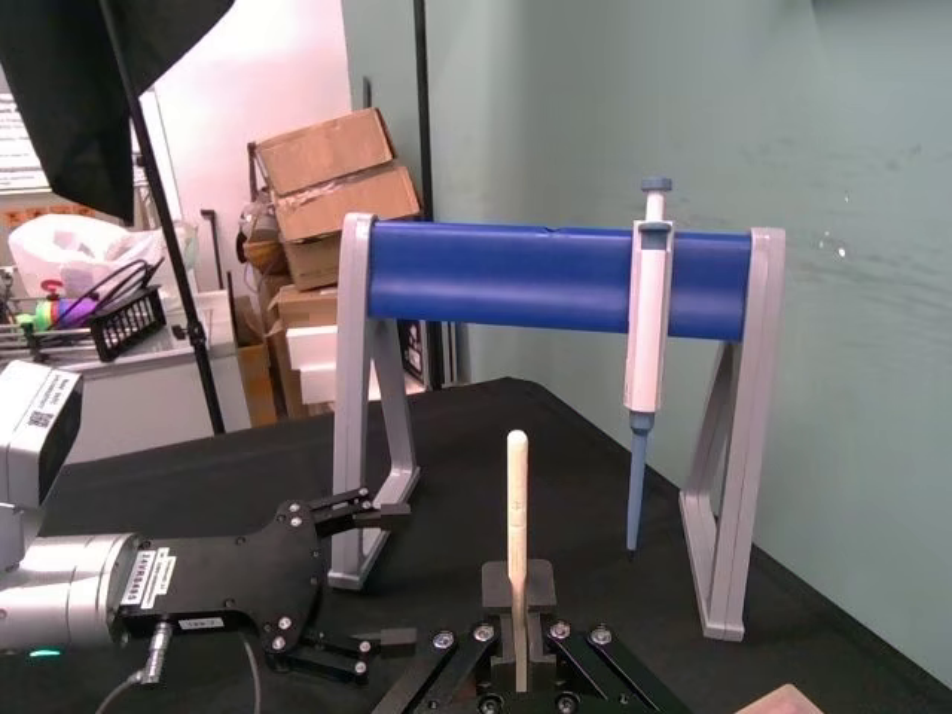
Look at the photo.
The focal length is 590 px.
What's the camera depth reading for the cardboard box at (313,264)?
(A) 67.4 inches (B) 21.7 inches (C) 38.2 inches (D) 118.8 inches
A
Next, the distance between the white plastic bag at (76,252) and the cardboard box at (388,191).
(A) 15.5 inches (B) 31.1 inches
B
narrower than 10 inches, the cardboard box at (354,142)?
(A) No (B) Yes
B
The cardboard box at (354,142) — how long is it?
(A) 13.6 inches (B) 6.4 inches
A
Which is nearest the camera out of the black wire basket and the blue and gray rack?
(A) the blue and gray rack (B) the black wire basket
A
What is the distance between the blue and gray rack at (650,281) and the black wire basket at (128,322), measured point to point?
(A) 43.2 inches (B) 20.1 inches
A
